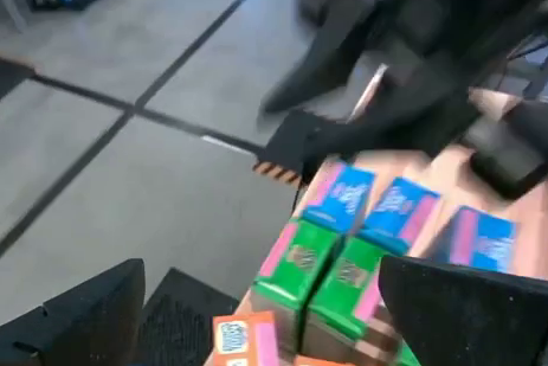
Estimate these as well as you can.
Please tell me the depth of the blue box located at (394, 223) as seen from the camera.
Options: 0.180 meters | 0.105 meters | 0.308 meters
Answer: 0.308 meters
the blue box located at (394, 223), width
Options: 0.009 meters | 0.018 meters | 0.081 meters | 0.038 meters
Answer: 0.038 meters
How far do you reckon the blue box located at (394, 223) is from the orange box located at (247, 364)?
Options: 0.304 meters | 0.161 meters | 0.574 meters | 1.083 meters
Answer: 0.161 meters
